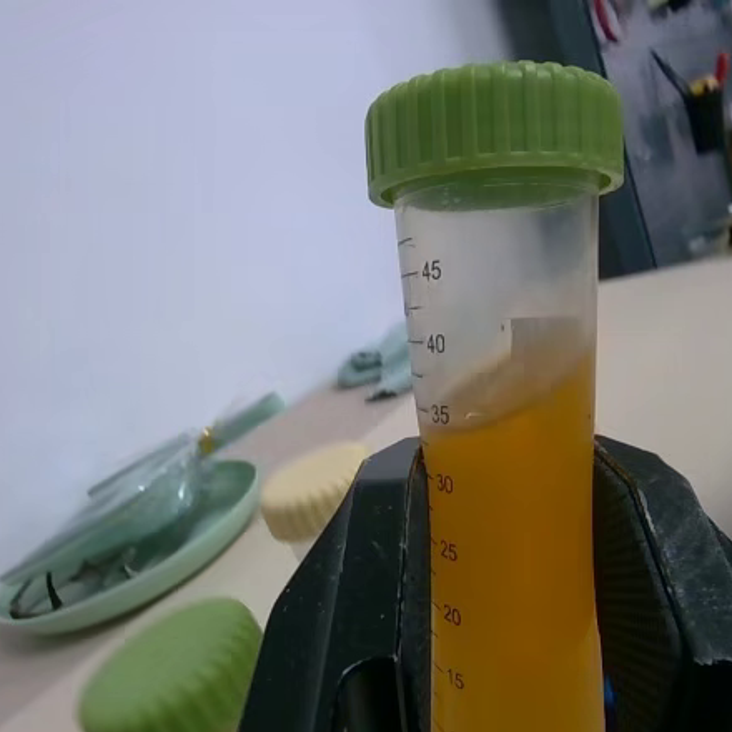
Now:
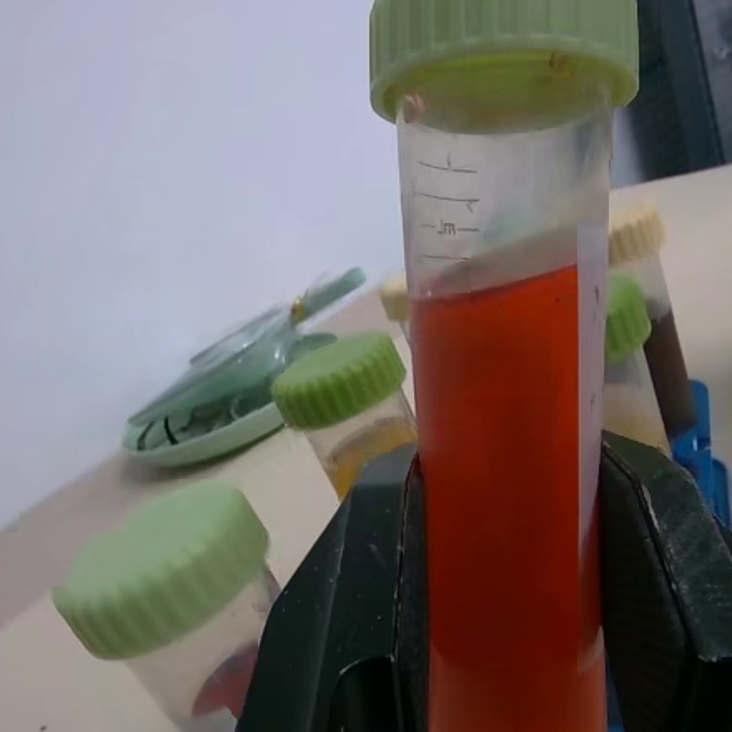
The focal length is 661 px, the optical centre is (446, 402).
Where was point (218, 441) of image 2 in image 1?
[107, 604]
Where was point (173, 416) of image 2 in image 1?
[58, 570]
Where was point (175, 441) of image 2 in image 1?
[58, 602]
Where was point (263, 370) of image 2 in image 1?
[164, 514]
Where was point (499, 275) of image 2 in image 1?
moved
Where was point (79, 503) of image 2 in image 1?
out of view
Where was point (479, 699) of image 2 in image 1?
moved
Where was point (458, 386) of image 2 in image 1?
moved
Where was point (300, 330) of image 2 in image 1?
[210, 464]
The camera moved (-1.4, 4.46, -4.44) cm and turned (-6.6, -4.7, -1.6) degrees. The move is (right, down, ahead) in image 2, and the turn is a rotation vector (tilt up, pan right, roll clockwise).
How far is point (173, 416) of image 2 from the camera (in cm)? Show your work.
In image 1: (58, 570)
Lens distortion: too large to triangulate
Estimated depth ≈ 52.0 cm
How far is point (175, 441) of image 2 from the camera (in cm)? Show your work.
In image 1: (58, 602)
Lens distortion: too large to triangulate
Estimated depth ≈ 51.6 cm
